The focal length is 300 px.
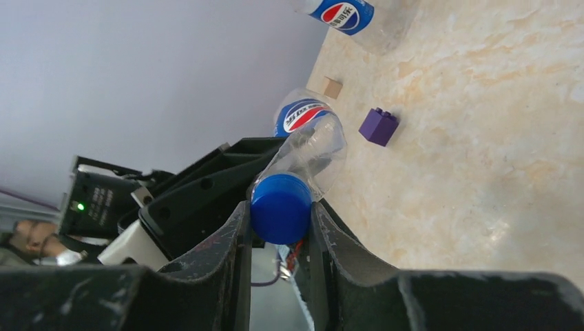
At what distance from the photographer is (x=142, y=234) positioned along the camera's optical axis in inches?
7.97

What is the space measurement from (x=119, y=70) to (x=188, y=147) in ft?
0.732

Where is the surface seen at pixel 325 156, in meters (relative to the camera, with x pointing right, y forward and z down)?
(0.021, 0.189, -0.007)

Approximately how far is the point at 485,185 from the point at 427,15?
10.24 inches

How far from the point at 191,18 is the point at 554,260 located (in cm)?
71.3

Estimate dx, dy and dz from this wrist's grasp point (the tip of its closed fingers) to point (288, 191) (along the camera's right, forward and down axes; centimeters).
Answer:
(0.2, -1.6, -1.0)

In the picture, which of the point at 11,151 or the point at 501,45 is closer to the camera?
the point at 501,45

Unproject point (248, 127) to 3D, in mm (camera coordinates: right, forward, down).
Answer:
(-114, 776, -105)

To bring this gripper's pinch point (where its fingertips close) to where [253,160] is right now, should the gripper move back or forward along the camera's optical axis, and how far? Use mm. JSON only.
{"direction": "forward", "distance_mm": 56}

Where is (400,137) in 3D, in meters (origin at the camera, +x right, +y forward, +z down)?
(0.146, 0.400, -0.040)

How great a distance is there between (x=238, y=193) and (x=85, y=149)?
63.0 cm

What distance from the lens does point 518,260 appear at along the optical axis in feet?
0.802

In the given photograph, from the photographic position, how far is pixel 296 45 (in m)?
0.733

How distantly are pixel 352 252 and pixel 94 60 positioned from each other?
0.730 m

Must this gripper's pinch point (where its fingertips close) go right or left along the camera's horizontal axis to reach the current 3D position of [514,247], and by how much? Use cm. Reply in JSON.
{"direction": "right", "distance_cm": 19.2}

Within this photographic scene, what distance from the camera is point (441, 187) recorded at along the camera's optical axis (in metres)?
0.325

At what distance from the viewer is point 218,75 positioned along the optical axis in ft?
2.314

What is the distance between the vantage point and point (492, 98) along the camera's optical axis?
298mm

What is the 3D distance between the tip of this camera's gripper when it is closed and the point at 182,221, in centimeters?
8.4

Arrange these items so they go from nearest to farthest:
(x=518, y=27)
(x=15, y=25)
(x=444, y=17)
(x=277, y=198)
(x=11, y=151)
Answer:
(x=277, y=198) → (x=518, y=27) → (x=444, y=17) → (x=15, y=25) → (x=11, y=151)

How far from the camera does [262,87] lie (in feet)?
2.457

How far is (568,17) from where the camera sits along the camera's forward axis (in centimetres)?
25.5

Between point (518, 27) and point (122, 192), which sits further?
point (518, 27)

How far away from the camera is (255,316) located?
660 millimetres

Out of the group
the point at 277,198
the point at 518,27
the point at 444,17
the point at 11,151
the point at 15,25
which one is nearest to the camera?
the point at 277,198

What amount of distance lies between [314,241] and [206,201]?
0.374 feet

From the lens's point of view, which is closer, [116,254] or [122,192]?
[116,254]
